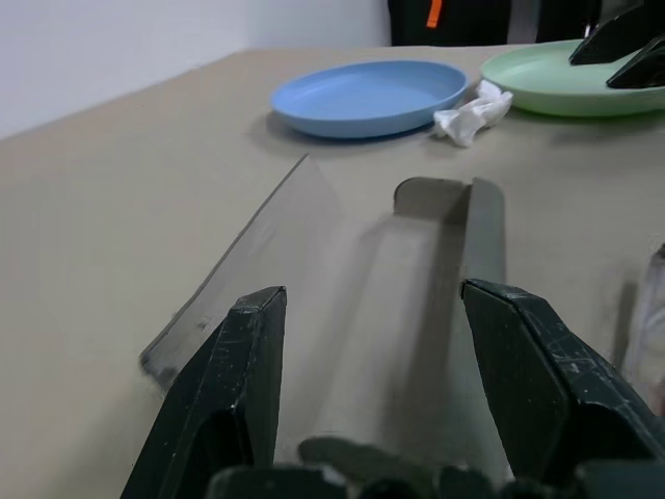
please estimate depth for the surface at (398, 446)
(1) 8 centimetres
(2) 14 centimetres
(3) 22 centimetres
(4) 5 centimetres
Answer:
2
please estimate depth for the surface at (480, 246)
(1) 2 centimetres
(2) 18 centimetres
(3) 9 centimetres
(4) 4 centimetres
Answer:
2
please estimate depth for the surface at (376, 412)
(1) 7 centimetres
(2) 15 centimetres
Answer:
2
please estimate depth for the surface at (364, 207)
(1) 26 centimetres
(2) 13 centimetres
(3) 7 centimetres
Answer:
1
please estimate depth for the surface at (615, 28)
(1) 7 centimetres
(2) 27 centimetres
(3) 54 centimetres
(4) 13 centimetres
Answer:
2
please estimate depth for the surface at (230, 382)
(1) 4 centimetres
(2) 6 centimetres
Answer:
2
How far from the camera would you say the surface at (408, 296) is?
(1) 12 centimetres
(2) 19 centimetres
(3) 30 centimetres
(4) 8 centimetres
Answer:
2
